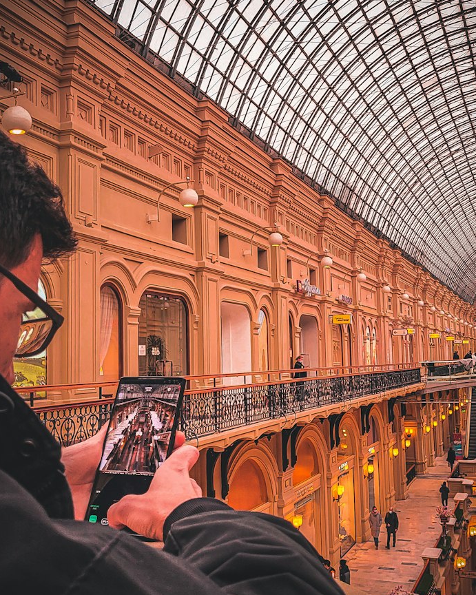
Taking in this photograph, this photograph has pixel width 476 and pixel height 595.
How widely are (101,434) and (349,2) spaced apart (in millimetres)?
28688

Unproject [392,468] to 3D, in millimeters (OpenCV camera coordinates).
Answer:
(9432, 10395, 36005)

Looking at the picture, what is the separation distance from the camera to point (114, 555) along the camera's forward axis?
0.73 meters

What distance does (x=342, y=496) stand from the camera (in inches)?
1084

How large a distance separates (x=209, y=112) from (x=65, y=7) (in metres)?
6.24

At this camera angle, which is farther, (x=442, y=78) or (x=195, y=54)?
(x=442, y=78)

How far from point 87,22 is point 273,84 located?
1260 cm

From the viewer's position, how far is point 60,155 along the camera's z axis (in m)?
13.0

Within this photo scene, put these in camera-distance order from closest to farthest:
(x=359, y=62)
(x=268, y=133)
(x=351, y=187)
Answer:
(x=268, y=133)
(x=359, y=62)
(x=351, y=187)

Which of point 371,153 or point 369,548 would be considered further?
point 371,153

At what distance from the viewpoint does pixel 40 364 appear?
12.0 meters

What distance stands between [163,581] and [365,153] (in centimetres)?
3933

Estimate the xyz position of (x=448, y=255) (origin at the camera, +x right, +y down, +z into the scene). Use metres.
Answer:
(25.93, -5.23, 72.29)

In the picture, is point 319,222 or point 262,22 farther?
point 319,222

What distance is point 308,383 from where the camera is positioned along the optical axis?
785 inches

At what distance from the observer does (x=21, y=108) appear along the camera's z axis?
8939 millimetres

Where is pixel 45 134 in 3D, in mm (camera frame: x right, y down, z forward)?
(-4077, -3463, 12595)

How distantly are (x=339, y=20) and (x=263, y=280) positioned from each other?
43.8 feet

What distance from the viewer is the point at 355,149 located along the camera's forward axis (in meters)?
36.3

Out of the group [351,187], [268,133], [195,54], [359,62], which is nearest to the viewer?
[195,54]

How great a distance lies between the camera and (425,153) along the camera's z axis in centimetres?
4683

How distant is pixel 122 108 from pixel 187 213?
3.89m

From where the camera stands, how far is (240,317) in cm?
2179
